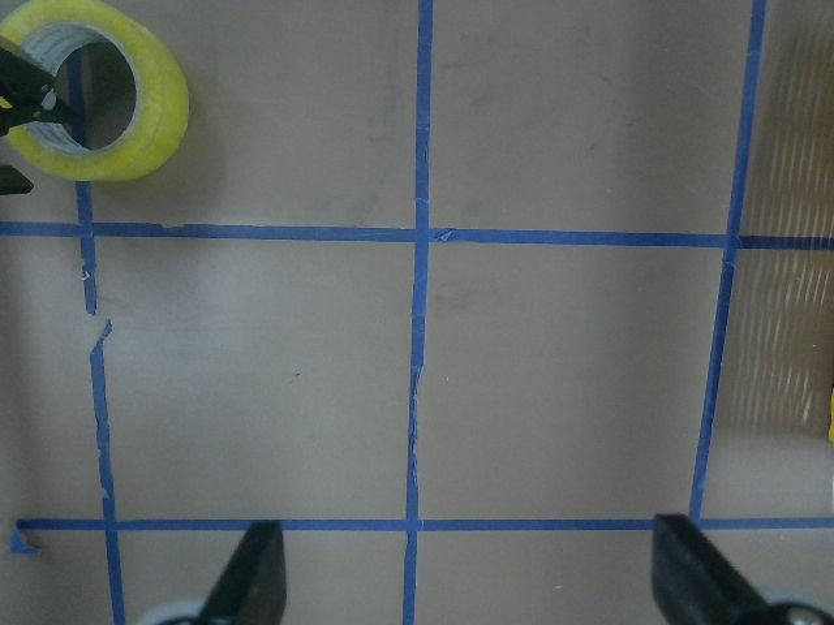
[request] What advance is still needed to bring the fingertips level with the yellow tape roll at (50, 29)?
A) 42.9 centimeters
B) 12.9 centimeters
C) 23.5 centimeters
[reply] C)
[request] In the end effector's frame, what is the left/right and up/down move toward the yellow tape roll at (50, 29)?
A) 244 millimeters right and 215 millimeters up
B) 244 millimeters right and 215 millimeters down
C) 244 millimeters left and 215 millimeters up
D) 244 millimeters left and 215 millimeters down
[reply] C)
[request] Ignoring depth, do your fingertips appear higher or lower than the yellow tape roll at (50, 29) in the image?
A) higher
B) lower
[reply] B)
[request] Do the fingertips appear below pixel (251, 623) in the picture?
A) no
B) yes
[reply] A)
